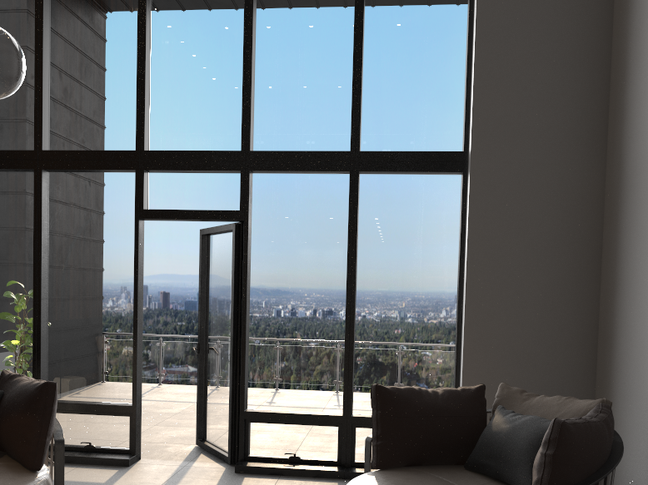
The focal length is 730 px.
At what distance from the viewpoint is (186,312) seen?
77.5 feet

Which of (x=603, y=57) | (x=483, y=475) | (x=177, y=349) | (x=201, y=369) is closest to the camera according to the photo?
(x=483, y=475)

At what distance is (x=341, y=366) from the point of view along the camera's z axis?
5723 millimetres

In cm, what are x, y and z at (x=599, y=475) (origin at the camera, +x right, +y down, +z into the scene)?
(128, 108, 331)

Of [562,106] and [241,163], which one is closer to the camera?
[562,106]

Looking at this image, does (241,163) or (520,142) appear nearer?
(520,142)

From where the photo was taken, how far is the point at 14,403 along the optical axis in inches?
160

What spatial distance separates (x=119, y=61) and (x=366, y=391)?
332 cm

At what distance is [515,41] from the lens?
5500 mm

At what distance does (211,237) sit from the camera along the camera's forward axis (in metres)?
6.43

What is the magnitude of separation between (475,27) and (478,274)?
1.79 metres

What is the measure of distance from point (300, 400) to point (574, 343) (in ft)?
6.98

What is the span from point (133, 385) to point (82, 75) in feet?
8.41

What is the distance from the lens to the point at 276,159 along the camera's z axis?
5.78 metres

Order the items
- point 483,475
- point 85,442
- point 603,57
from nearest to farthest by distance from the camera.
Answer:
point 483,475, point 603,57, point 85,442

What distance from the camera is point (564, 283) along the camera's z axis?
5339 mm

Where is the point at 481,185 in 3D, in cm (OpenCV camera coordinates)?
(115, -41, 545)

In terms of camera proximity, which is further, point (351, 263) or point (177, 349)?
point (177, 349)

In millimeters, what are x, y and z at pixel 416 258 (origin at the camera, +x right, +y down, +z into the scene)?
(717, 128, 5727)

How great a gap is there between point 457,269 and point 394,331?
687 millimetres

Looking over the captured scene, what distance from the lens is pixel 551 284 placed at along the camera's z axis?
5345mm

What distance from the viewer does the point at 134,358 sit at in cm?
579

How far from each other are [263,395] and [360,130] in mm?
2217
